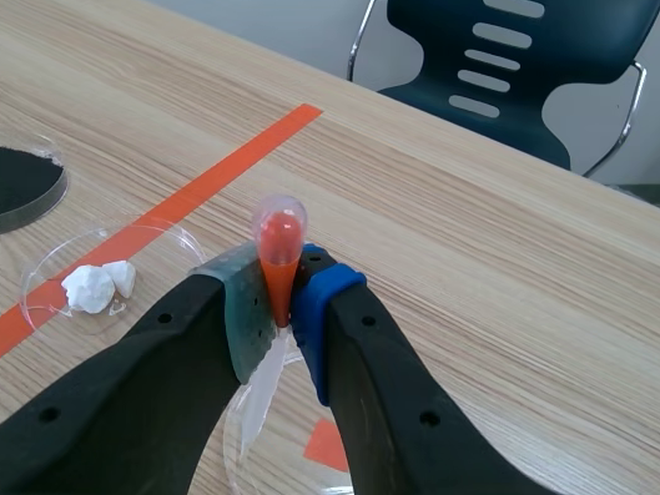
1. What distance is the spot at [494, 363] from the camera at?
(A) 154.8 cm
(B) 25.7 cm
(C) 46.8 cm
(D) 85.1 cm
B
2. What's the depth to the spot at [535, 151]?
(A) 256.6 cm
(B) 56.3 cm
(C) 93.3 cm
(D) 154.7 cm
C
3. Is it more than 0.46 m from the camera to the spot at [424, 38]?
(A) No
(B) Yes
B
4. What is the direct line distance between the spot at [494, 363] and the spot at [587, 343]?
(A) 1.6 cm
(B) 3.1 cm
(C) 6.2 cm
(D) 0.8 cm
C
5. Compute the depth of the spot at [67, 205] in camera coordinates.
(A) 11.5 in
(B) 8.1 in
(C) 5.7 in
A
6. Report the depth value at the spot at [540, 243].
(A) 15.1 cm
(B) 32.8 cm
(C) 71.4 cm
B
